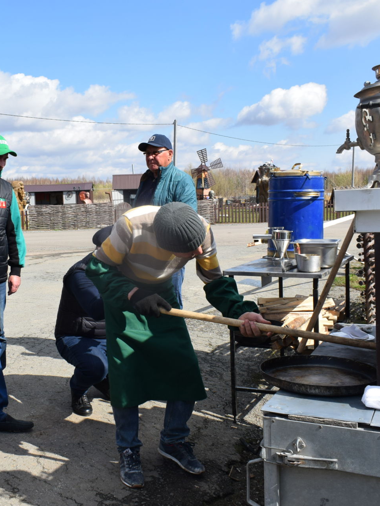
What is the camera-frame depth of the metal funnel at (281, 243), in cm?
448.0
